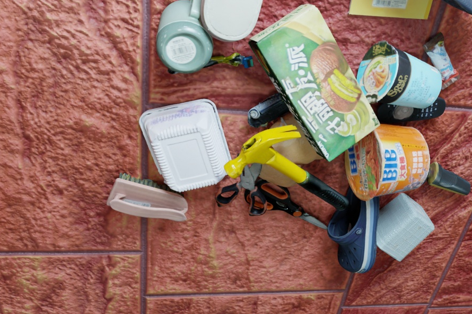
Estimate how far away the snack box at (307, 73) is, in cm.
80.5
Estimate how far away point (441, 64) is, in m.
0.88
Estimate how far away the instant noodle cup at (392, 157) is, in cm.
92.3
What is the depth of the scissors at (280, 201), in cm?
103.4
